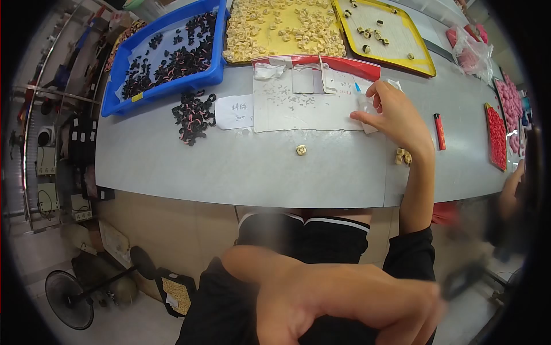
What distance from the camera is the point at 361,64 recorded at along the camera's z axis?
239 mm

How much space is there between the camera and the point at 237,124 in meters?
0.298

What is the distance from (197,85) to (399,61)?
0.420 m

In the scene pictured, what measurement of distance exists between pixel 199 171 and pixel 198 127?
0.081m

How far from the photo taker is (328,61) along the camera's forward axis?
24.8 centimetres

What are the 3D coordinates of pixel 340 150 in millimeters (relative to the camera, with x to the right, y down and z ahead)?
(118, -33, 278)

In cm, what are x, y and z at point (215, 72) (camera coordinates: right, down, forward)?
(-8.6, -15.7, 24.5)

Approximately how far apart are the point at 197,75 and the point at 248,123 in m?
0.123

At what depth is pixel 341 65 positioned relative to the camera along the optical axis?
248mm

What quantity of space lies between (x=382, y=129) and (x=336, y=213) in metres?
0.283

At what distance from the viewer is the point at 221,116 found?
0.291 metres

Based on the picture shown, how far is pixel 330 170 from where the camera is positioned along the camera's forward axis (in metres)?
0.282

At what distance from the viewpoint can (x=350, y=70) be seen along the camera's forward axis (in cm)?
25.5

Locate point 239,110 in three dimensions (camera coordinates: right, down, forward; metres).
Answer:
(-0.052, -0.105, 0.295)

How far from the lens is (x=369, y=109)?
249 mm

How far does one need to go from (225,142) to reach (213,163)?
0.142 ft

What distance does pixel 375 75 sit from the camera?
243 mm
